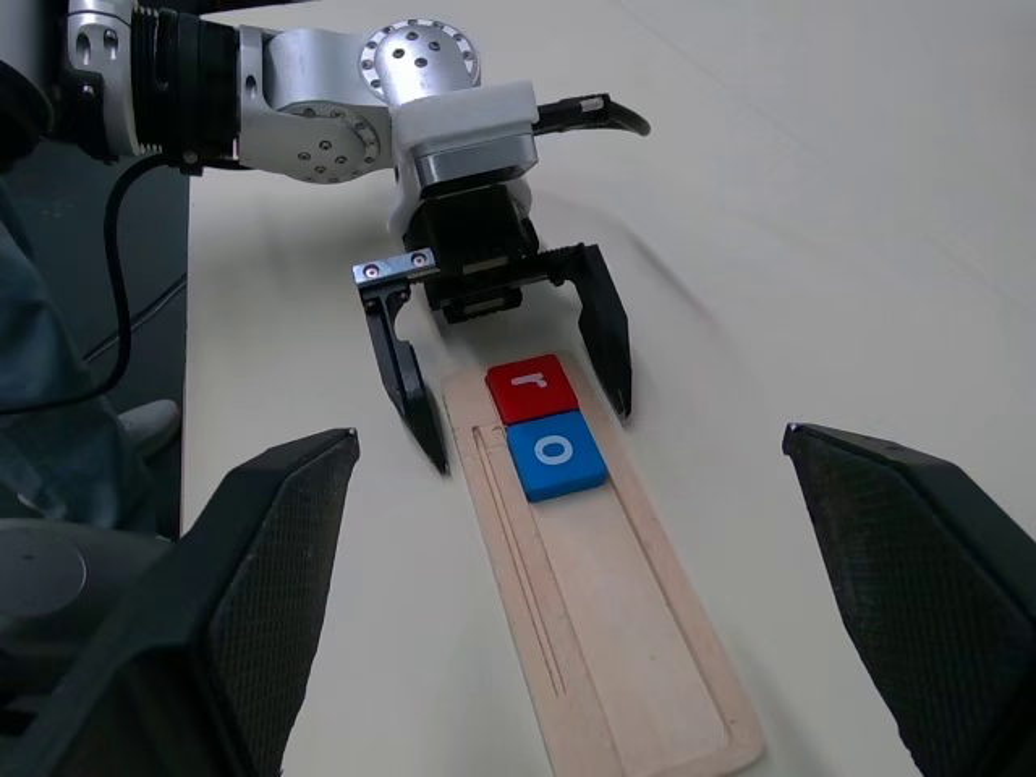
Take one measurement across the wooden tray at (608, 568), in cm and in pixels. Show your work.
Physical span ≈ 6.2 cm
Edge pixels: (503, 601), (672, 549)
Span in pixels = √((672 - 503)² + (601 - 549)²) = 177 px
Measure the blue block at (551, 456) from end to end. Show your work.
Physical span ≈ 3.1 cm
Edge pixels: (517, 465), (595, 445)
Span in pixels = √((595 - 517)² + (465 - 445)²) = 81 px
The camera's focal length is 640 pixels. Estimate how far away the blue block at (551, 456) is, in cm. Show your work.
Depth = focal length · physical span / span in pixels = 640 · 3.1 / 81 = 24.5 cm
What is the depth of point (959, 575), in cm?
6.5
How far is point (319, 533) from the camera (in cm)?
8.6
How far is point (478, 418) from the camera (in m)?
0.267
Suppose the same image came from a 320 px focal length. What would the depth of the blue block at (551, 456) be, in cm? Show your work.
Depth = focal length · physical span / span in pixels = 320 · 3.1 / 81 = 12.2 cm
